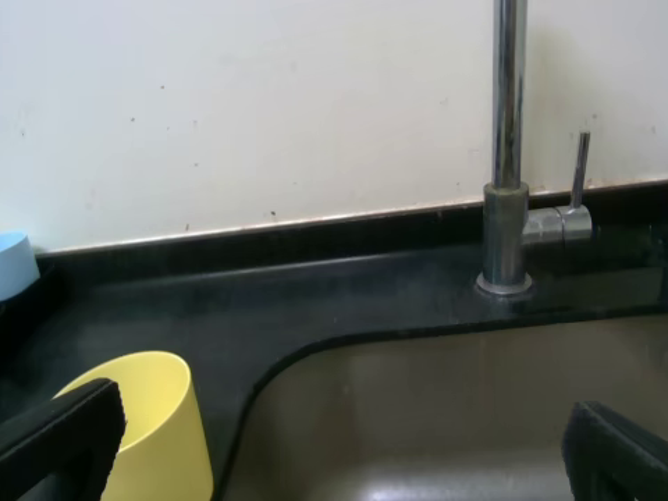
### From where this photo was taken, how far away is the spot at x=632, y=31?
About 423 millimeters from the camera.

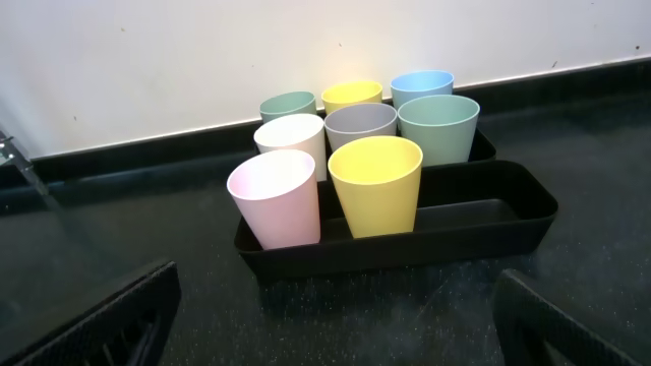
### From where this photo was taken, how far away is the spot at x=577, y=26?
About 436 millimeters from the camera.

